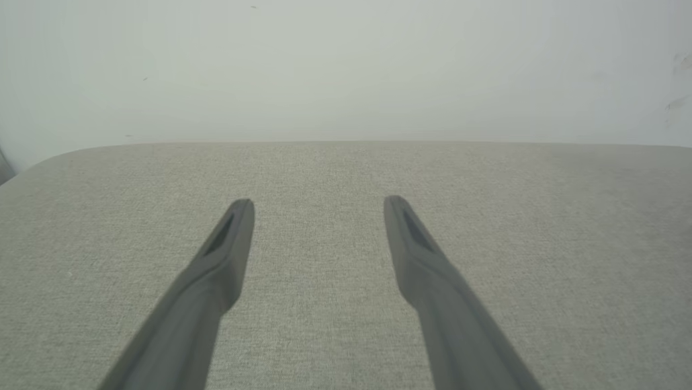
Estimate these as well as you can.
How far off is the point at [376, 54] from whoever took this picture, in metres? ~0.582 m
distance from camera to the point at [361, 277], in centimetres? ~25.4 cm
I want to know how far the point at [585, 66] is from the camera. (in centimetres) ~62.4 cm
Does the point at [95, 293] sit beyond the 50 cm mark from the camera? nope
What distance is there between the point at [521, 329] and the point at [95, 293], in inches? ~11.8 in
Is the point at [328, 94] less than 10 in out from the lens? nope
